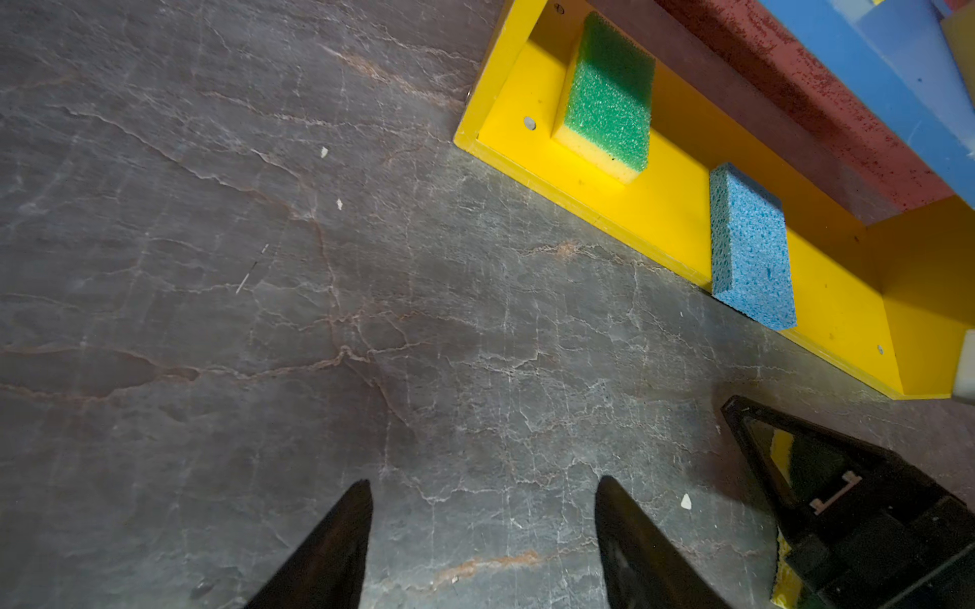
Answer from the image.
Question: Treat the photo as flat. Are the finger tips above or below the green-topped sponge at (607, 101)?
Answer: In the photo, the finger tips are below the green-topped sponge at (607, 101).

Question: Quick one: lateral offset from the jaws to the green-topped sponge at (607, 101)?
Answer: To line the gripper up with the green-topped sponge at (607, 101), it needs to move 3.6 inches to the right.

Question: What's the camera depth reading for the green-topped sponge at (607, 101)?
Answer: The distance from the camera to the green-topped sponge at (607, 101) comes out to 9.5 inches.

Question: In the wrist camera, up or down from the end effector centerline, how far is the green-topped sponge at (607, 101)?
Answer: In the wrist camera image, the vertical offset of the green-topped sponge at (607, 101) from the gripper's pointing line is 3.8 inches up.

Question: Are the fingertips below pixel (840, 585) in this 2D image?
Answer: No.

